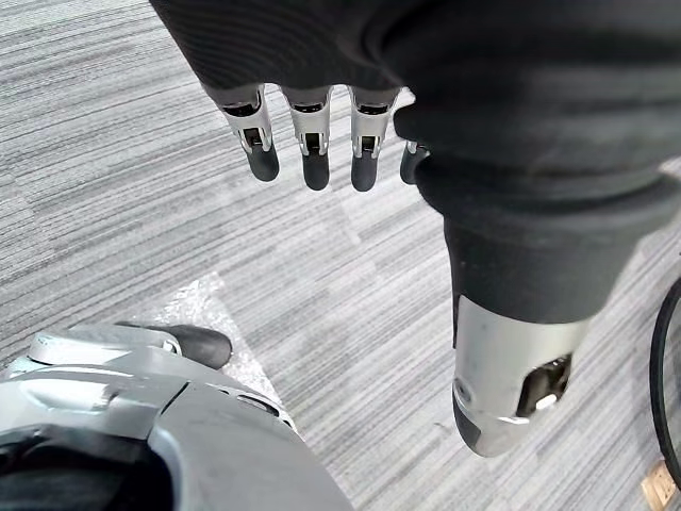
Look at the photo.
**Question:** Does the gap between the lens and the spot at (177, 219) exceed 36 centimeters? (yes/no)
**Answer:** yes

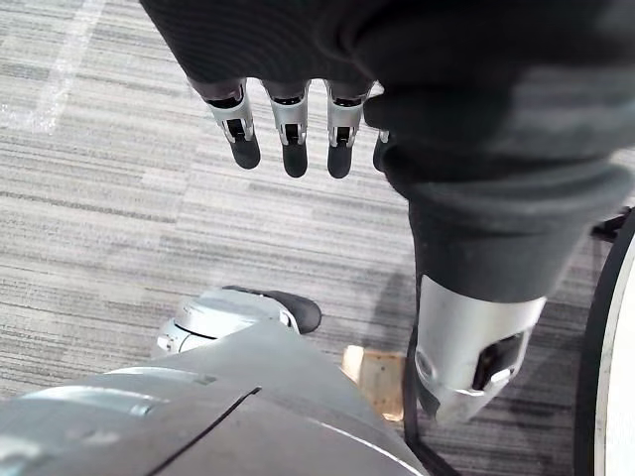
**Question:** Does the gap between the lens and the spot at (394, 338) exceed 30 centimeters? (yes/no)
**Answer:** yes

